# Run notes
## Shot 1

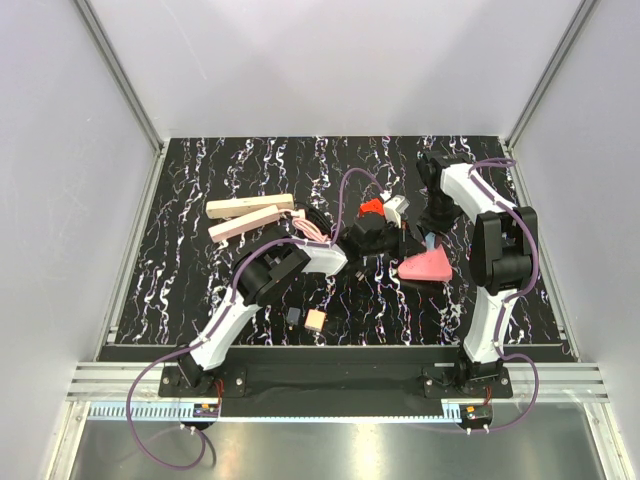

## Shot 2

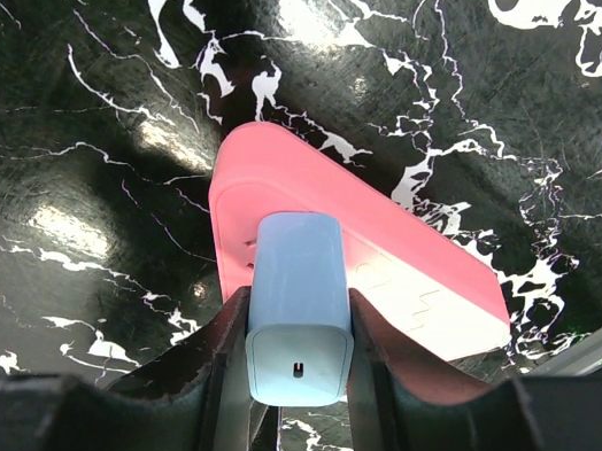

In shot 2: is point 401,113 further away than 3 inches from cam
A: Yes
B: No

A: Yes

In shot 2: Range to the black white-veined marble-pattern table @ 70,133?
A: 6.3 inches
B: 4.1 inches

A: 6.3 inches

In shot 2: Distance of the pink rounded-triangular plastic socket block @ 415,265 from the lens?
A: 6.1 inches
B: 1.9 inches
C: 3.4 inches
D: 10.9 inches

A: 6.1 inches

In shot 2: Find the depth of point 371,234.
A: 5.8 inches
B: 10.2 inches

A: 5.8 inches

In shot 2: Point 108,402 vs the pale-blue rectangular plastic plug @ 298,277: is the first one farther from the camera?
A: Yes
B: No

B: No

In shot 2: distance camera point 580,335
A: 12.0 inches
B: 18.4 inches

A: 12.0 inches

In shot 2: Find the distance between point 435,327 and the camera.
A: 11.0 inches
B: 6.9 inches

B: 6.9 inches

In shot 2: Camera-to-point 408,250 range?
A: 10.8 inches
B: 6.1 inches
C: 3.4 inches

B: 6.1 inches

